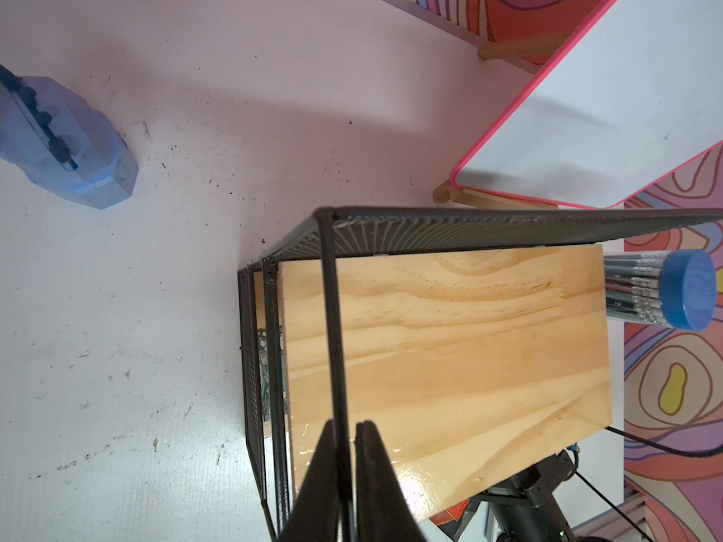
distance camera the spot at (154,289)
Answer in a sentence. The distance between the lens and the spot at (154,289) is 25.7 centimetres.
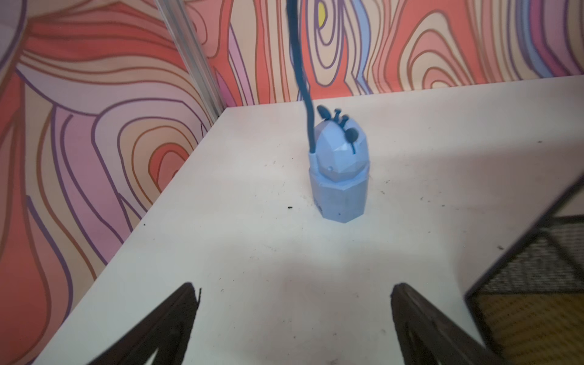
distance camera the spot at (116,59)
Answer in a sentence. The distance between the lens and the spot at (116,59) is 29.0 centimetres.
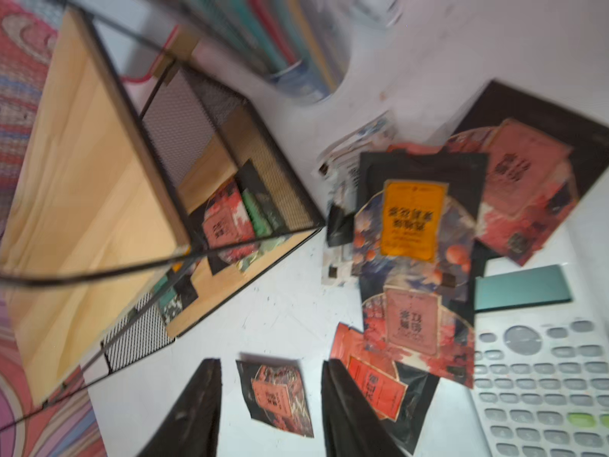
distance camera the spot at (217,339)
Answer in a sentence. The distance between the lens and the spot at (217,339) is 33.7 centimetres.
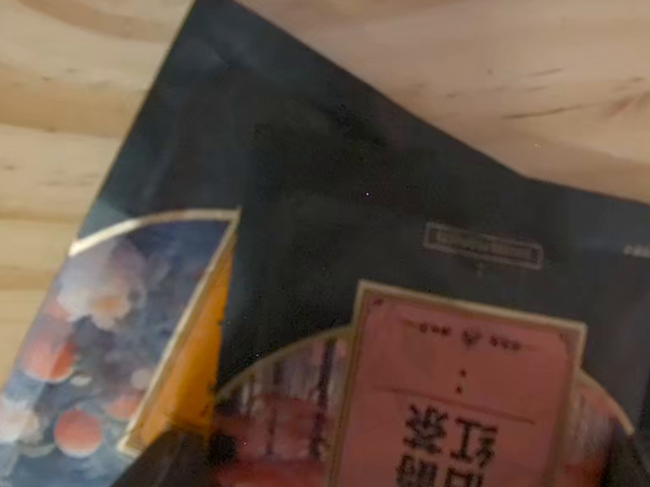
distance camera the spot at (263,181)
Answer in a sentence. The distance between the lens and the spot at (263,181) is 10.1 centimetres.
